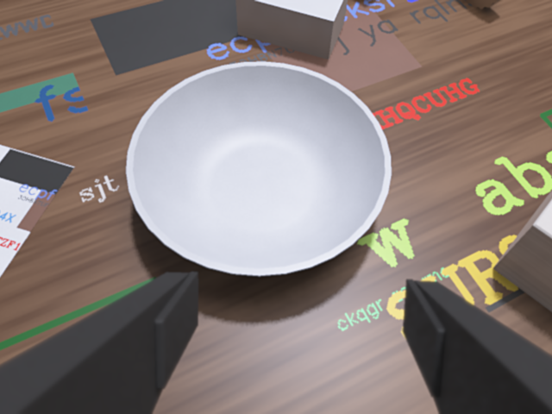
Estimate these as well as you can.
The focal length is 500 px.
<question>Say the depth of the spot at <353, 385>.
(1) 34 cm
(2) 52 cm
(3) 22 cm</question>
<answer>(3) 22 cm</answer>
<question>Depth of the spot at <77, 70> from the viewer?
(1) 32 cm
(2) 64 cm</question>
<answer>(1) 32 cm</answer>
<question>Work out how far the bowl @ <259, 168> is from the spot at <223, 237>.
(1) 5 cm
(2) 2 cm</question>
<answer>(1) 5 cm</answer>
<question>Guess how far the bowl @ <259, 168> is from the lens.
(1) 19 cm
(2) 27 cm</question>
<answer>(2) 27 cm</answer>
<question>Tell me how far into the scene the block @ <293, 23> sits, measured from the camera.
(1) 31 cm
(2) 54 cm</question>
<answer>(1) 31 cm</answer>
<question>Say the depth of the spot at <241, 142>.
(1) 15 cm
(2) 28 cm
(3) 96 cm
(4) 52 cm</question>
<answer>(2) 28 cm</answer>
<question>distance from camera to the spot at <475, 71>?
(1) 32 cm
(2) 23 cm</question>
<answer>(1) 32 cm</answer>
